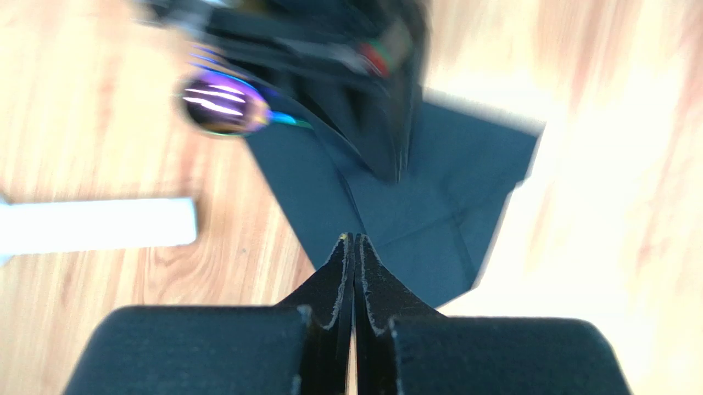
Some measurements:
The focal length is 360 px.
Q1. Is the spot at (x=23, y=170) nearer the camera than the spot at (x=486, y=105), or is it the reverse? Reply in plain English.
A1. Should be the spot at (x=486, y=105).

Q2. the depth at the purple spoon bowl at (x=222, y=102)? Reply in plain English.
A2. Maybe 0.246 metres.

Q3. Depth estimate for the spot at (x=229, y=158), please. Reply in plain English.
A3. Close to 0.248 metres.

Q4. Depth-wise, which is further back, the spot at (x=126, y=198) or the spot at (x=417, y=301)? Reply in plain English.
A4. That would be the spot at (x=126, y=198).

Q5. How far away from the viewer does the spot at (x=490, y=111) sit? Reply in plain English.
A5. Roughly 0.226 metres.

